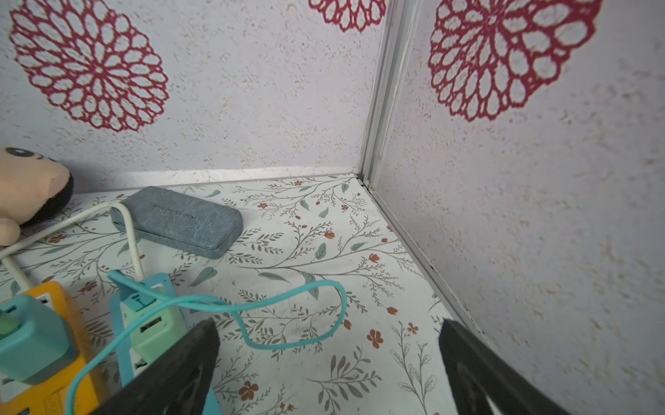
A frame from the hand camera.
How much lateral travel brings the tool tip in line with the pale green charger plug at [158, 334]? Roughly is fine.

12 cm to the left.

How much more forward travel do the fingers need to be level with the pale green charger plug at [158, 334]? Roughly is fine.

4 cm.

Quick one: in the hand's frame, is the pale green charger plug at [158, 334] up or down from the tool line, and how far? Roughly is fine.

6 cm down.

